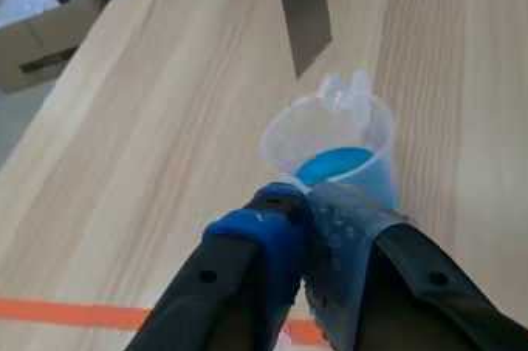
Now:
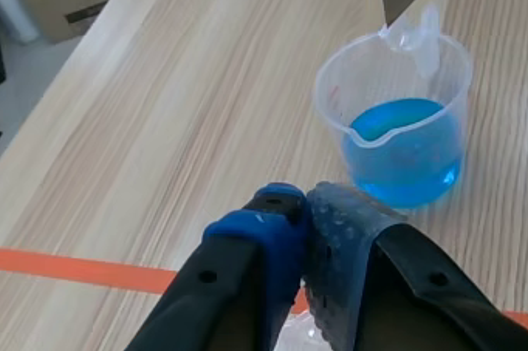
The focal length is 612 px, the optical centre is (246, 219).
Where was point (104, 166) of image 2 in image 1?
[75, 215]
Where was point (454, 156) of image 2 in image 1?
[387, 196]
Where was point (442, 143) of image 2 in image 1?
[376, 185]
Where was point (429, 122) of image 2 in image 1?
[364, 168]
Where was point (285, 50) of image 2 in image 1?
[237, 104]
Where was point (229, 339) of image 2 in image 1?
on the gripper
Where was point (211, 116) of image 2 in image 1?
[172, 166]
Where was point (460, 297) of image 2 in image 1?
on the gripper
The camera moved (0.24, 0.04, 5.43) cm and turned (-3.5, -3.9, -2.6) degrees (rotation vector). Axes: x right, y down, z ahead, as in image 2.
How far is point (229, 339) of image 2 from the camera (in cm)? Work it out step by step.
Match in image 1: it moves with the camera, so can't triangulate
Depth ≈ 8.7 cm
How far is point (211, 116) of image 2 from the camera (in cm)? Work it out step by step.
Match in image 1: (172, 166)
Lens distortion: small
With the camera's turn undone = (172, 166) rotated by (3.5, 3.9, 2.6) degrees = (217, 126)
Disparity in y = 126 − 116 = 10 px
Pixels from centre = 126 − 219 = -93 px
Depth = (focal length × move down − pixels from centre × move ahead) / disparity = (612 × 0.04 − (-93) × 5.43) / 10 = (24.48 − (-504.99)) / 10 = 529.47 / 10 = 52.9 cm
